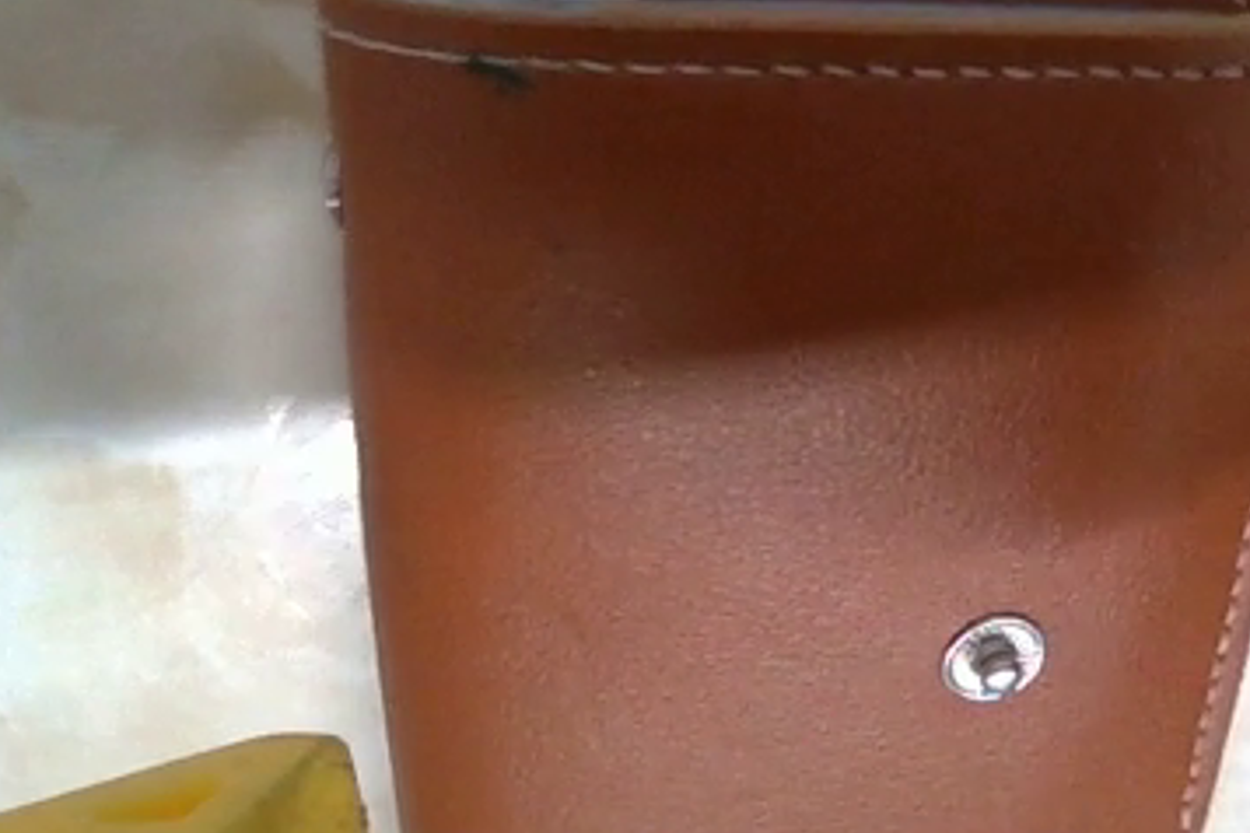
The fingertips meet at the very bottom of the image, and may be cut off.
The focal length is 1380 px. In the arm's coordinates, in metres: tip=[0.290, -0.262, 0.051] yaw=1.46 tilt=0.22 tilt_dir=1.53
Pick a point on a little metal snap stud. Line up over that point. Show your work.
Little metal snap stud: pixel (992, 659)
Where the gripper would land: (801, 658)
Offset right in the image ≈ 0.015 m
Offset up in the image ≈ -0.003 m
Image right, in the arm's axes = (cos(yaw), sin(yaw)) = (cos(1.46), sin(1.46)) = (0.111, 0.994)
Image up, in the arm's axes = (-sin(yaw), cos(yaw)) = (-0.994, 0.111)
Move = offset right × image right + offset up × image up = 0.015 × (0.111, 0.994) + (-0.003) × (-0.994, 0.111) = (0.005, 0.015) m
New position = tip + move = (0.290, -0.262) + (0.005, 0.015) = (0.295, -0.247) m
Length of the move = √(0.005² + 0.015²) = 0.016 m
Already lined up (within 0.02 m)? 0.016 < 0.02, so yes
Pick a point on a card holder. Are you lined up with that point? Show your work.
Card holder: pixel (789, 512)
Where the gripper would land: (801, 658)
Offset right in the image ≈ -0.001 m
Offset up in the image ≈ 0.014 m
Image right, in the arm's axes = (cos(yaw), sin(yaw)) = (cos(1.46), sin(1.46)) = (0.111, 0.994)
Image up, in the arm's axes = (-sin(yaw), cos(yaw)) = (-0.994, 0.111)
Move = offset right × image right + offset up × image up = -0.001 × (0.111, 0.994) + 0.014 × (-0.994, 0.111) = (-0.014, 0.001) m
New position = tip + move = (0.290, -0.262) + (-0.014, 0.001) = (0.276, -0.261) m
Length of the move = √((-0.014)² + 0.001²) = 0.014 m
Lined up (within 0.02 m)? 0.014 < 0.02, so yes
